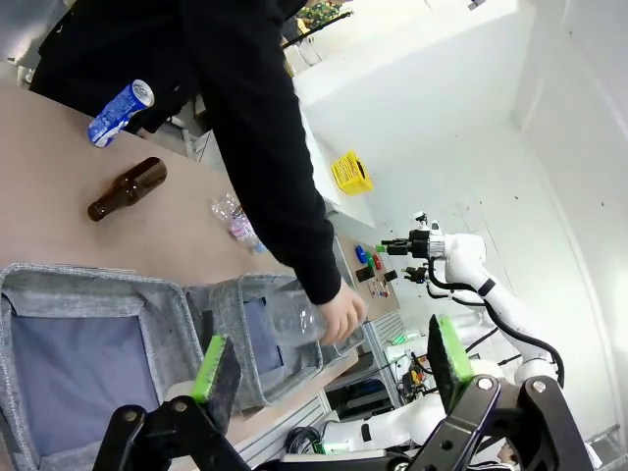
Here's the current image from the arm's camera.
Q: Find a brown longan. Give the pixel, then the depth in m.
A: can't see any brown longan
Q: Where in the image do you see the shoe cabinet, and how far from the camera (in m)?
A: shoe cabinet not found
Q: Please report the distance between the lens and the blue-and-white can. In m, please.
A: 0.46
